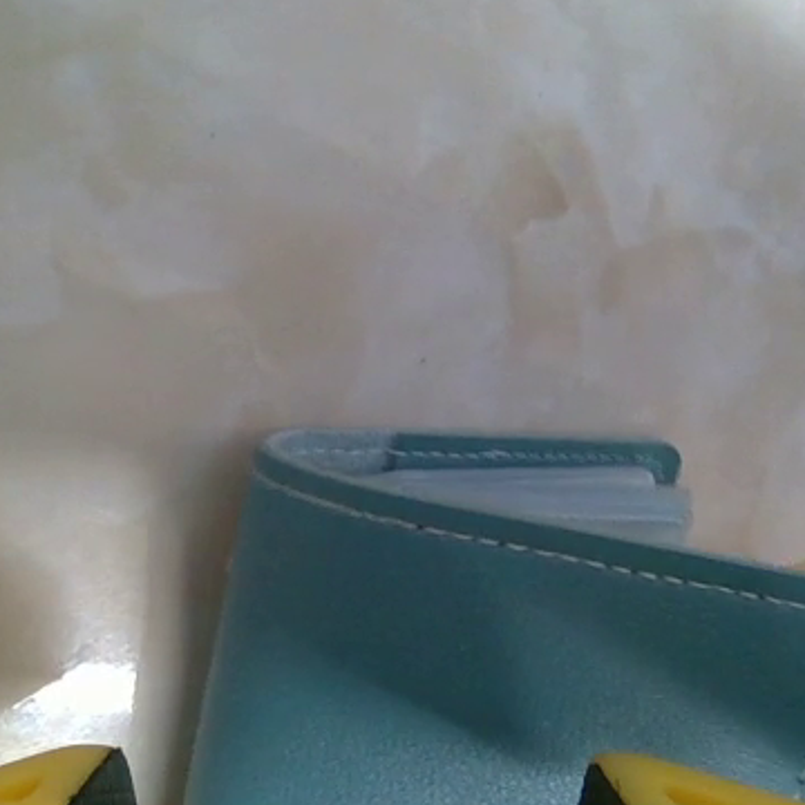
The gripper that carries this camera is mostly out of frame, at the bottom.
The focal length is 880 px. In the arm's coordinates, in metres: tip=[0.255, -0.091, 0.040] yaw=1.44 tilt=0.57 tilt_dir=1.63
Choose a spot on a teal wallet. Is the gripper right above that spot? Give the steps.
Teal wallet: pixel (430, 658)
Where the gripper would land: (309, 742)
Offset right in the picture ~ 0.013 m
Offset up in the picture ~ 0.010 m
Picture right, in the arm's axes = (cos(yaw), sin(yaw)) = (cos(1.44), sin(1.44)) = (0.130, 0.991)
Picture up, in the arm's axes = (-sin(yaw), cos(yaw)) = (-0.991, 0.130)
Move = offset right * picture right + offset up * picture up = 0.013 * (0.130, 0.991) + 0.010 * (-0.991, 0.130) = (-0.008, 0.014) m
Goal = tip + move = (0.255, -0.091) + (-0.008, 0.014) = (0.247, -0.077) m
Distance to move = sqrt((-0.008)**2 + 0.014**2) = 0.016 m
Lined up (within 0.02 m)? 0.016 < 0.02, so yes
